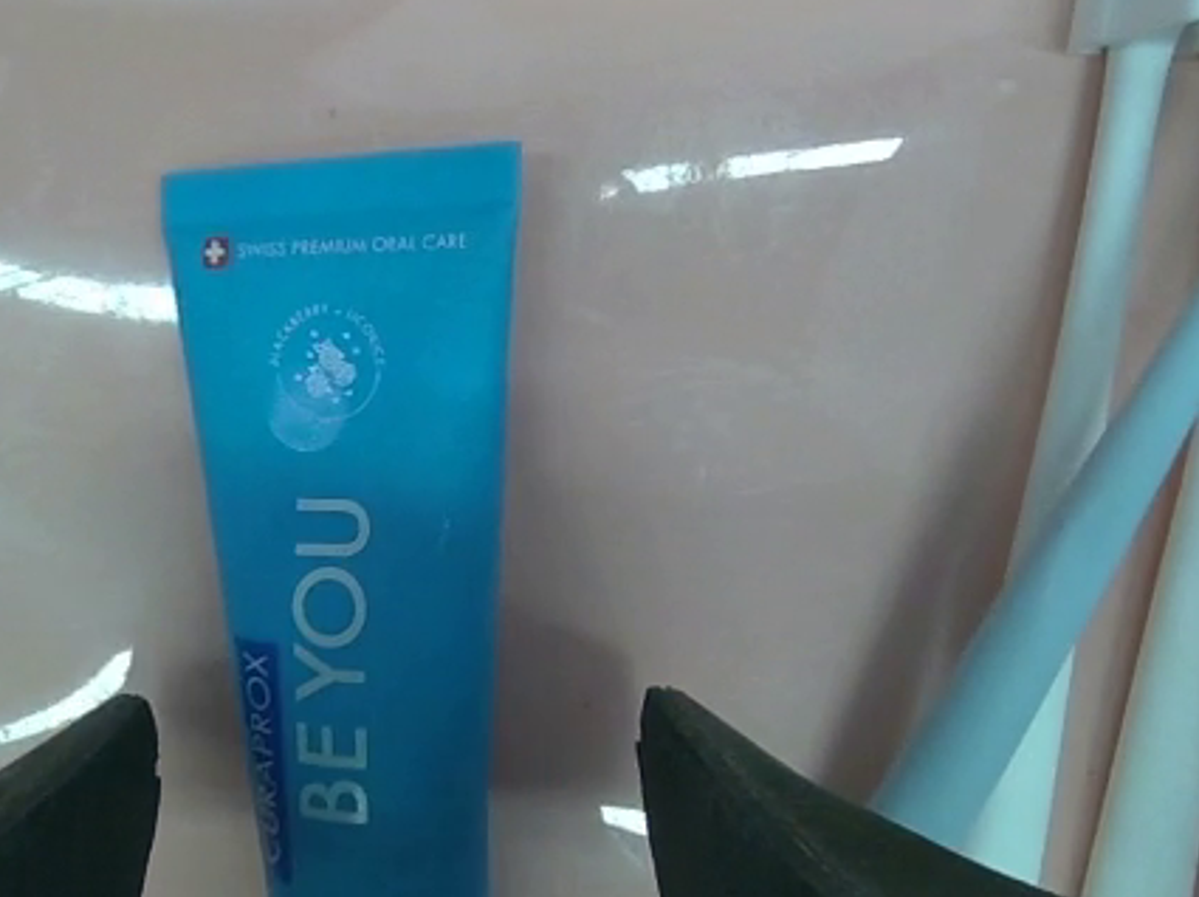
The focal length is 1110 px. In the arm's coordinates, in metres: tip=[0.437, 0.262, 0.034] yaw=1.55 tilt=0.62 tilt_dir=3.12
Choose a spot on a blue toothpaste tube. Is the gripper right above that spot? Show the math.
Blue toothpaste tube: pixel (354, 653)
Spot straight below the gripper: (397, 717)
Error right in the image ≈ -0.004 m
Error up in the image ≈ 0.014 m
Image right, in the arm's axes = (cos(yaw), sin(yaw)) = (cos(1.55), sin(1.55)) = (0.021, 1.000)
Image up, in the arm's axes = (-sin(yaw), cos(yaw)) = (-1.000, 0.021)
Move = error right × image right + error up × image up = -0.004 × (0.021, 1.000) + 0.014 × (-1.000, 0.021) = (-0.014, -0.004) m
New position = tip + move = (0.437, 0.262) + (-0.014, -0.004) = (0.423, 0.258) m
Length of the move = √((-0.014)² + (-0.004)²) = 0.015 m
Lined up (within 0.02 m)? 0.015 < 0.02, so yes
